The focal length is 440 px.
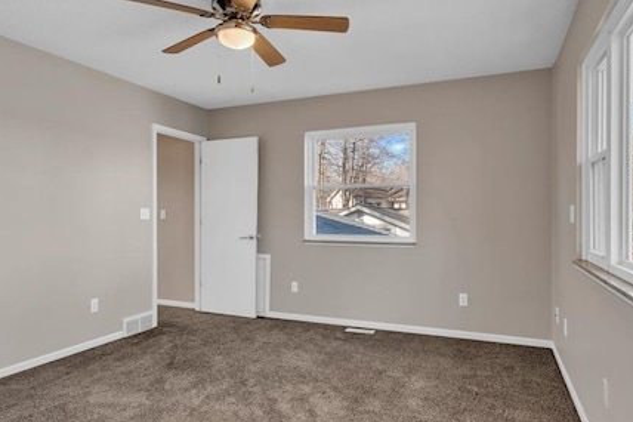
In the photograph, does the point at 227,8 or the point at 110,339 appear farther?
the point at 110,339

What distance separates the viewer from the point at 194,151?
212 inches

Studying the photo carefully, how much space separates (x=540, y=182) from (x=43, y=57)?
4312mm

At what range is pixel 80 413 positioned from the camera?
2.52 meters

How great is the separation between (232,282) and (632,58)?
4145 millimetres

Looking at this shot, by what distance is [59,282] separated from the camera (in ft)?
11.6

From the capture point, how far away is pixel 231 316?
499cm

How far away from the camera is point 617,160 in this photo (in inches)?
83.6

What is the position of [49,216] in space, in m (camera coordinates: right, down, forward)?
(-2.16, 0.05, 3.47)

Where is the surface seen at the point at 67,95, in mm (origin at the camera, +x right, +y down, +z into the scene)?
(-2094, -964, 3634)

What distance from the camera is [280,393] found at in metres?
2.86

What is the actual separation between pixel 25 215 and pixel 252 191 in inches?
89.0

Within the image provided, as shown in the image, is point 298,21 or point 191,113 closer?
point 298,21

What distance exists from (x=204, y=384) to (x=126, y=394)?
507 mm

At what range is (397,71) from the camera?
4010mm

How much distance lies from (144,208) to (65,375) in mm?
1779

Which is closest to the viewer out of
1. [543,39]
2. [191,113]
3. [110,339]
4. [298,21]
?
[298,21]

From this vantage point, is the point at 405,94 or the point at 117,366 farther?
the point at 405,94

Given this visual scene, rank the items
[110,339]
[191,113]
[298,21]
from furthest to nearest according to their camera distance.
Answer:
[191,113] → [110,339] → [298,21]

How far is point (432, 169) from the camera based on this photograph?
171 inches

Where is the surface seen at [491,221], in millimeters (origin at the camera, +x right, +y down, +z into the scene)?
(1630, 101, 4115)

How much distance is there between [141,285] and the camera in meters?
4.36

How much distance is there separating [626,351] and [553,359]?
6.91 ft
